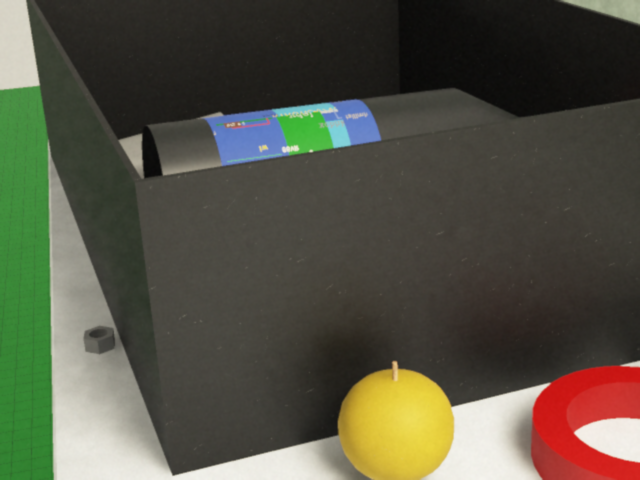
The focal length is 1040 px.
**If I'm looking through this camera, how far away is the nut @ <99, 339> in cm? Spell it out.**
Sixty-nine centimetres

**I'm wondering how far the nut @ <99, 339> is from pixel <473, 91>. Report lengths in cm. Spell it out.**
Forty-nine centimetres

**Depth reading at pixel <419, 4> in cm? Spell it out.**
One hundred ten centimetres

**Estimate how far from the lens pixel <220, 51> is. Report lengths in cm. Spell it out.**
One hundred ten centimetres

